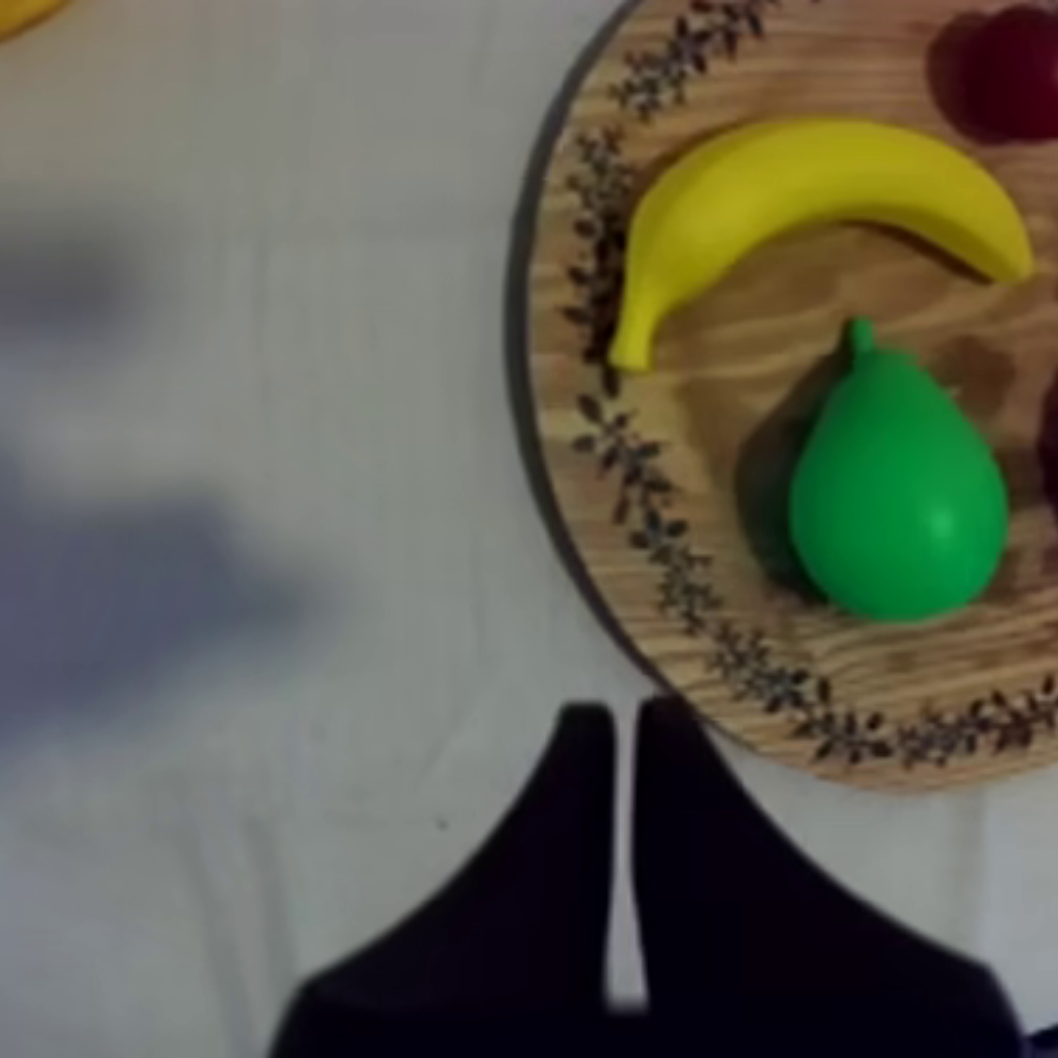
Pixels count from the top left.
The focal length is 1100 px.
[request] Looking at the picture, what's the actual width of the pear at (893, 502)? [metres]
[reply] 0.070m.
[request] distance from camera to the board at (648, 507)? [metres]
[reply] 0.345m.
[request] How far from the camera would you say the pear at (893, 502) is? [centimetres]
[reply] 31.7cm.
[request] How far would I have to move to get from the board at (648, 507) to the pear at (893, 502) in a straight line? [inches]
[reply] 3.0in.
